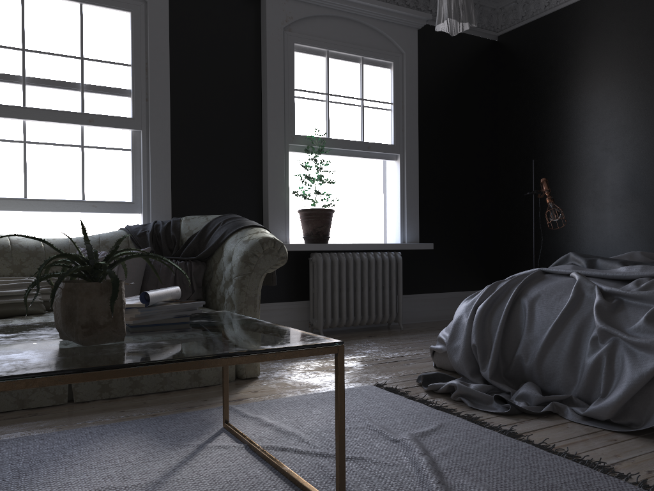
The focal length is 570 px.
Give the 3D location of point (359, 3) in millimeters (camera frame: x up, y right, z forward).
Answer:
(2629, 342, 5883)

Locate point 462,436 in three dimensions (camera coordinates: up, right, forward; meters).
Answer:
(-0.81, 0.61, 2.55)

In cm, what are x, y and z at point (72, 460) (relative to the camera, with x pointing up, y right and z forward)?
(-83, -103, 230)

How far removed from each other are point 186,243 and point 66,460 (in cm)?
221

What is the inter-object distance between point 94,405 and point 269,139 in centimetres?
312

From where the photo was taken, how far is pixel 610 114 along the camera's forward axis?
5.84 metres

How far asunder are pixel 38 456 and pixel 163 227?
229cm

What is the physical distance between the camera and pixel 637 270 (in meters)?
3.27

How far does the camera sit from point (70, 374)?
138 centimetres

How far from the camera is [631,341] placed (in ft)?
8.72

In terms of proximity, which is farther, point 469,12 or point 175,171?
point 175,171

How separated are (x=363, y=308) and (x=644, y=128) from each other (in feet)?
10.7

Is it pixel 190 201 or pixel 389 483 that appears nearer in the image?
pixel 389 483

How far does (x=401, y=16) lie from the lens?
20.2ft

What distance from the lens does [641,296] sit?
111 inches

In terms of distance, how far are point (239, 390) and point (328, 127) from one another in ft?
10.7

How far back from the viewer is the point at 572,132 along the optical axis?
6.24 m

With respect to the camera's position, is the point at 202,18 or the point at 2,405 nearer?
the point at 2,405

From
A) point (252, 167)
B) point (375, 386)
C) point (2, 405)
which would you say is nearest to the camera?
point (2, 405)

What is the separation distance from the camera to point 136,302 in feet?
6.90

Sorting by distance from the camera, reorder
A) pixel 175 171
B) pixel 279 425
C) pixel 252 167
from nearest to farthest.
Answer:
1. pixel 279 425
2. pixel 175 171
3. pixel 252 167

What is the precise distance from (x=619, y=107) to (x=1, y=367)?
6.04 metres

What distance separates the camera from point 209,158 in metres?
5.32
